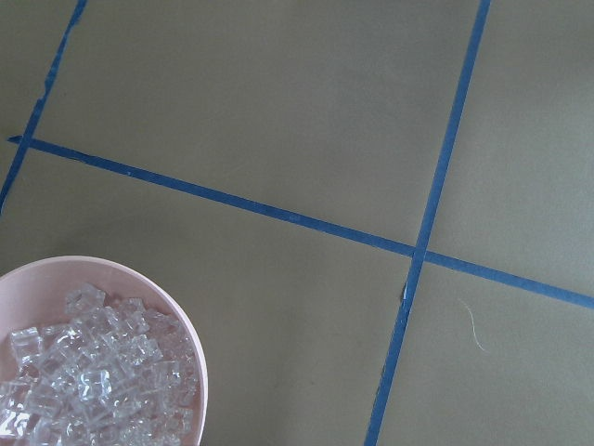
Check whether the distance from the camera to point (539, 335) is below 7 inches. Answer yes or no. no
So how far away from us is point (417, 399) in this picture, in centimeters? 38.0 centimeters
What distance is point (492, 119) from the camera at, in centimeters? 41.5 centimeters
